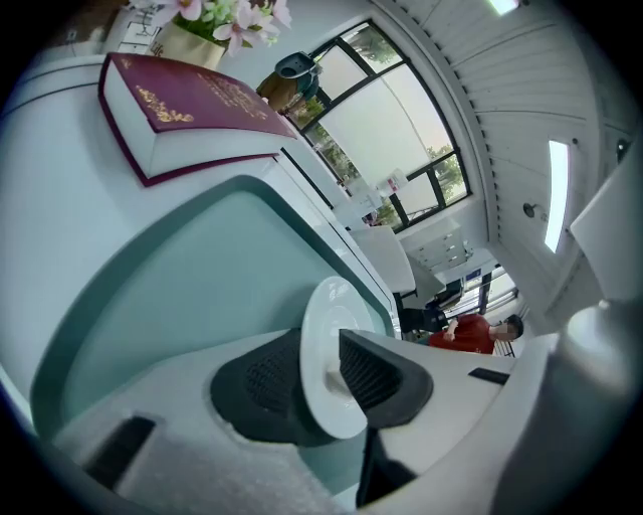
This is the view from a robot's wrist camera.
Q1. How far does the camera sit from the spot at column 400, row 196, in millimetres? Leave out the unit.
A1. 2646

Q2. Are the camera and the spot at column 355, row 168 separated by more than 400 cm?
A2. Nope

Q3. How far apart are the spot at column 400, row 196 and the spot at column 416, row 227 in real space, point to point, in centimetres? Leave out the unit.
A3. 71.0

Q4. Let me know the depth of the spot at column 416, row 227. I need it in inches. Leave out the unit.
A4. 108.3

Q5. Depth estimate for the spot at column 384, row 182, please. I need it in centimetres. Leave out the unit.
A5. 200.3

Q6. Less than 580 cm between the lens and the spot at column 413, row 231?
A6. Yep

